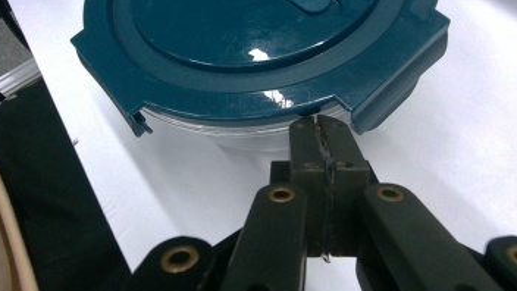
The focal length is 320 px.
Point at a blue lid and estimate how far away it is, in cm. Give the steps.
Location: (223, 27)
Edges: (74, 41), (445, 41)
Size in pixels = 445 - 74 = 371 px
True size ≈ 14.1 cm
Distance = focal length * true size / size in pixels = 320 * 14.1 / 371 = 12.2 cm
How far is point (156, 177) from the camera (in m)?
0.173
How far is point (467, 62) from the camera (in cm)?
18.1
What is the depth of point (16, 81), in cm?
110.4
